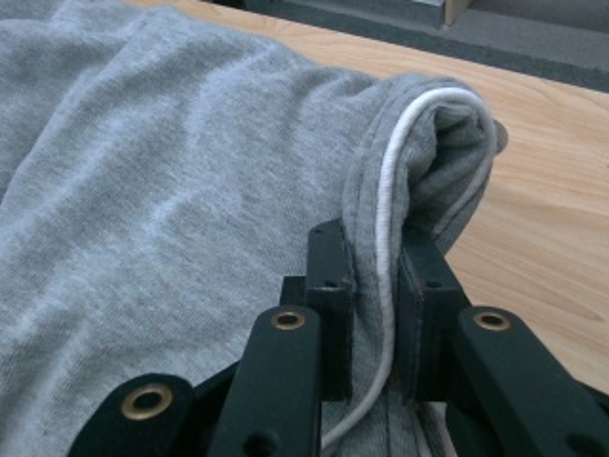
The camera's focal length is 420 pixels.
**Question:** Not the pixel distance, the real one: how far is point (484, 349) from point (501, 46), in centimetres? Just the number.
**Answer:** 152.1

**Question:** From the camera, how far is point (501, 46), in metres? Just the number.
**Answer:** 1.308

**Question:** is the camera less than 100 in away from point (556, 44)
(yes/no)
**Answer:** yes

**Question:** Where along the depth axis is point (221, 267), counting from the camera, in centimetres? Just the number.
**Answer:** 10.1

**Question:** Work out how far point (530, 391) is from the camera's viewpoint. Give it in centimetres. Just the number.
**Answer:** 5.2

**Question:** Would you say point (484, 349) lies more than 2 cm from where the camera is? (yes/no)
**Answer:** yes

